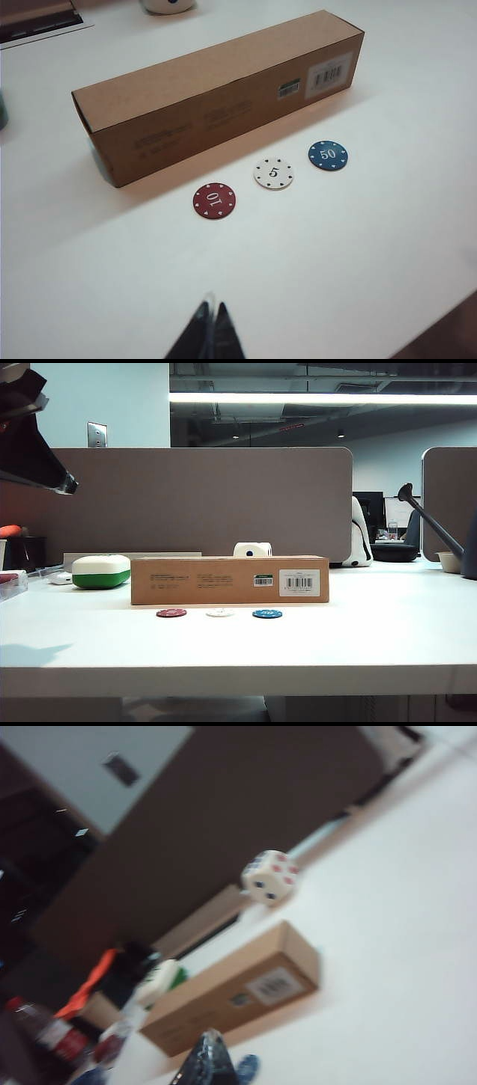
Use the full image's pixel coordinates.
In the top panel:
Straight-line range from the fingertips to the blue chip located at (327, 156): 10 inches.
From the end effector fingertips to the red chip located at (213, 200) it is 8 inches.
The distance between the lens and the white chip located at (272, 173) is 13 inches.
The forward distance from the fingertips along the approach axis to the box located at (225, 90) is 9 inches.
